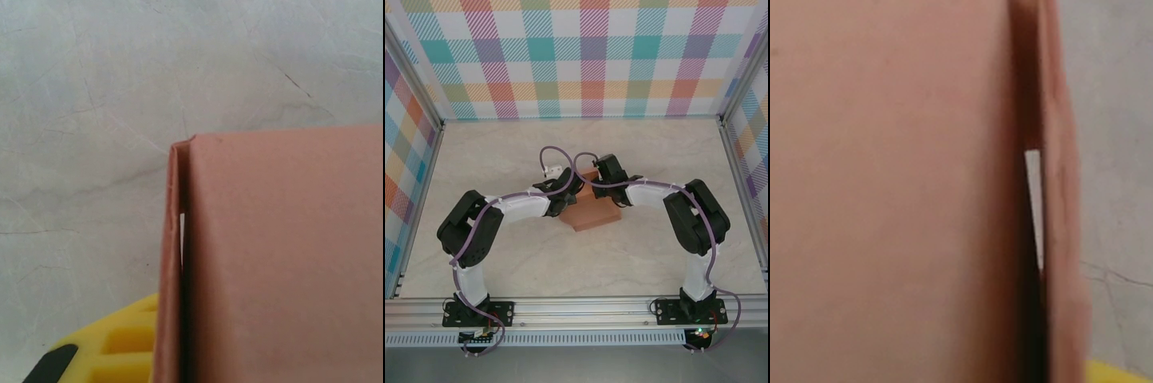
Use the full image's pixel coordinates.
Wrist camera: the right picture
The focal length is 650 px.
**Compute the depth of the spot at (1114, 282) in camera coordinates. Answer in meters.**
0.13 meters from the camera.

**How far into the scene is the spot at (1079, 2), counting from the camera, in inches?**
It's 5 inches away.

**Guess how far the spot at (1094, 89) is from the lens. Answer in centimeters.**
It's 13 centimeters away.

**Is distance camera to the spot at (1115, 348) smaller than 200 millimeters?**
Yep.

